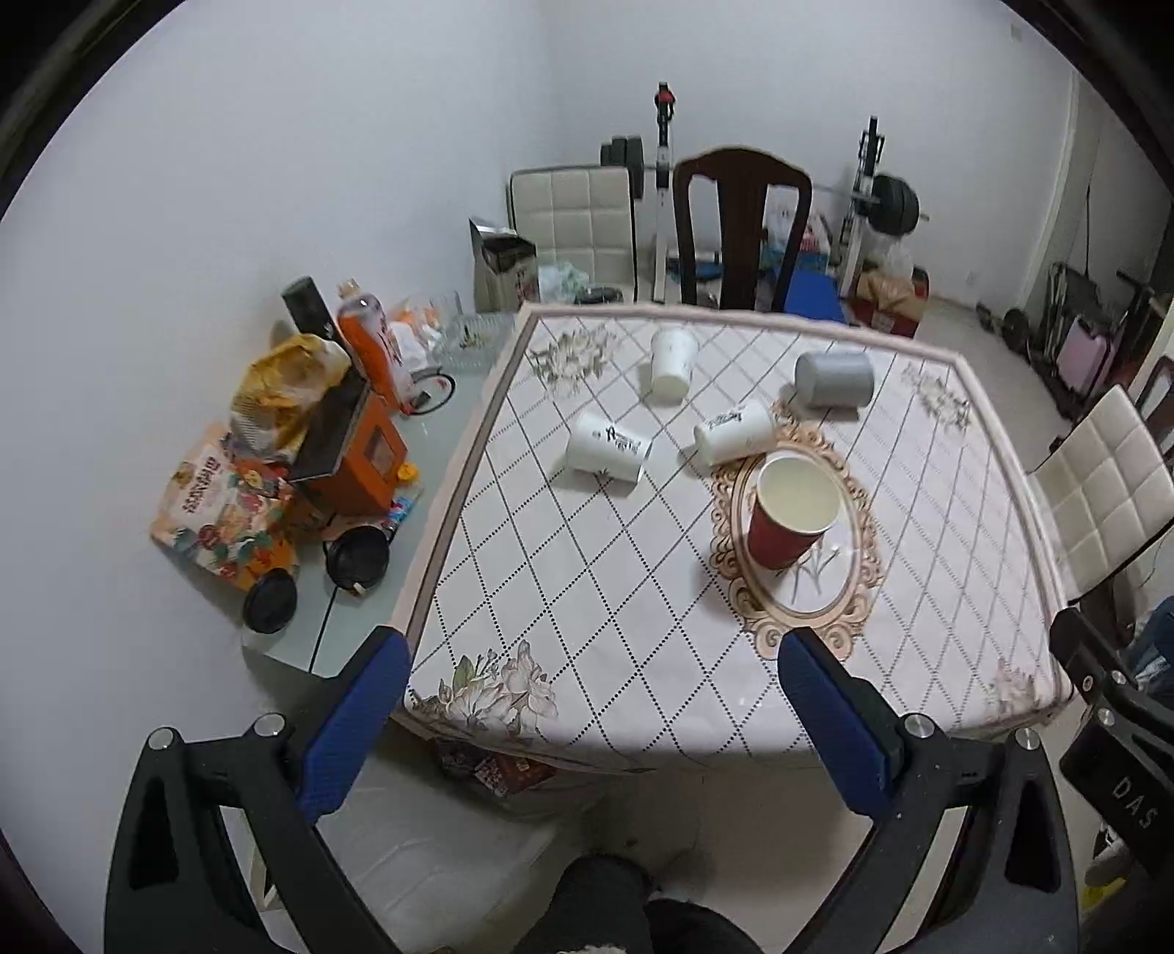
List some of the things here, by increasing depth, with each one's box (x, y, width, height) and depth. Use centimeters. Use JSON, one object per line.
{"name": "red paper cup", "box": [747, 456, 94, 114], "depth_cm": 38.1}
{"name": "colorful snack package", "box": [150, 423, 148, 168], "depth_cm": 39.6}
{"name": "black round lid", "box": [243, 568, 54, 66], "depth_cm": 42.0}
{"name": "orange box", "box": [288, 369, 119, 147], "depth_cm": 45.5}
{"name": "yellow plastic bag", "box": [230, 334, 121, 128], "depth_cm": 46.2}
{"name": "black round lid", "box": [326, 525, 64, 65], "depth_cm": 49.7}
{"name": "white paper cup", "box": [693, 401, 81, 66], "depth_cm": 49.7}
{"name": "white paper cup", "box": [566, 411, 86, 73], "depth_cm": 49.9}
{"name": "orange bottle", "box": [336, 279, 79, 136], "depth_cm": 51.8}
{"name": "gray cup", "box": [795, 352, 80, 56], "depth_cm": 52.9}
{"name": "white paper cup", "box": [651, 327, 48, 75], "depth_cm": 58.4}
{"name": "dark wooden chair", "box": [673, 148, 139, 164], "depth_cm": 97.2}
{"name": "white cushioned chair", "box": [508, 166, 130, 136], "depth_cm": 123.7}
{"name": "barbell", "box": [600, 136, 329, 101], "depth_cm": 134.7}

